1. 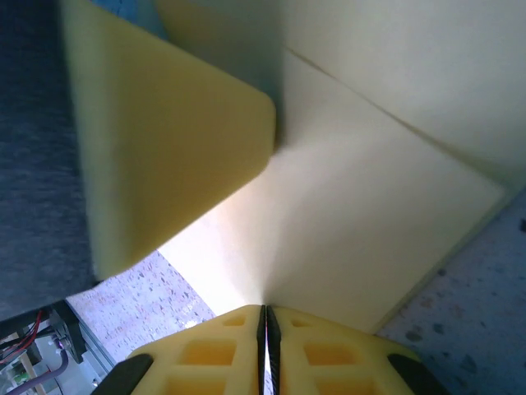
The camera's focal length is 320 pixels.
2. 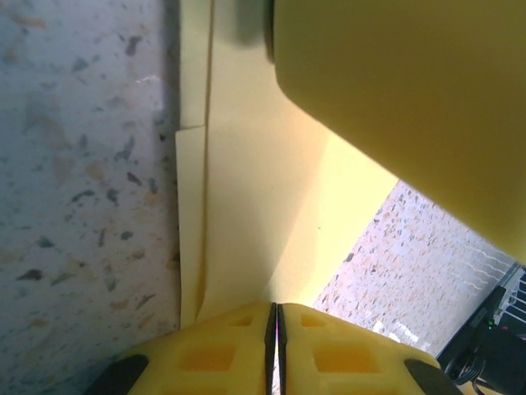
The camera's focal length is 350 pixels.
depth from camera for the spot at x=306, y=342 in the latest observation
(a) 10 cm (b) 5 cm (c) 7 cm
(c)
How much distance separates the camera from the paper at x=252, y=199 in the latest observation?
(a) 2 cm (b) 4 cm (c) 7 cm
(c)
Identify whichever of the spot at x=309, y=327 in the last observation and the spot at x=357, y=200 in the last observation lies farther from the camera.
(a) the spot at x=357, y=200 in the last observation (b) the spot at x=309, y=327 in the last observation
(a)
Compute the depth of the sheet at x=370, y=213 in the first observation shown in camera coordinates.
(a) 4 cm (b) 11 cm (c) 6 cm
(c)
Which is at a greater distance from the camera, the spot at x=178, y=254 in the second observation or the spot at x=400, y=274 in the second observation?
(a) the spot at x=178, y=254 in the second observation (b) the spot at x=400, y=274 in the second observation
(b)
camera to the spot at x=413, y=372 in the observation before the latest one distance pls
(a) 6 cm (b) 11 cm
(a)
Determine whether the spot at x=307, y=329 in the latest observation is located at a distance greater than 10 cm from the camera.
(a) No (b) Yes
(a)
